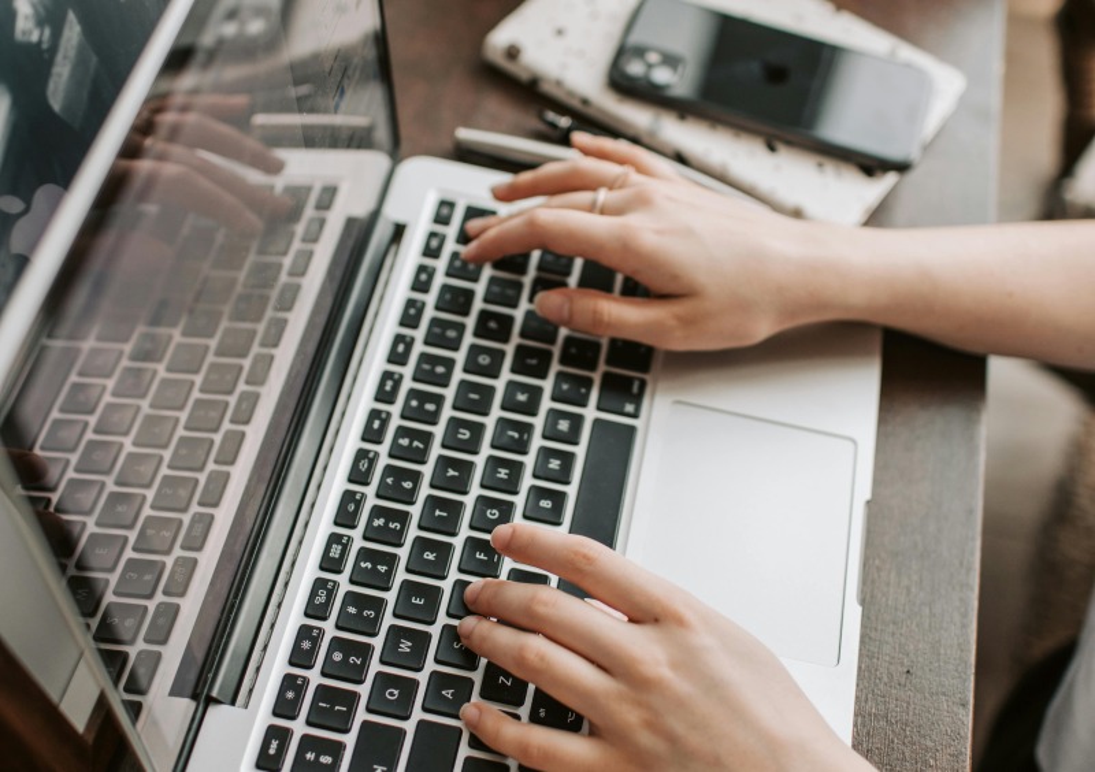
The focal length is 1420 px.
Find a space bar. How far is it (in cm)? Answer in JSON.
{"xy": [602, 486], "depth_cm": 61.1}
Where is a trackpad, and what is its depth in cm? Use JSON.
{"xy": [753, 523], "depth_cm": 60.4}
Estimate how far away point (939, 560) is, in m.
0.614
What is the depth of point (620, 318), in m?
0.634
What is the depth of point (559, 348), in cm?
64.7
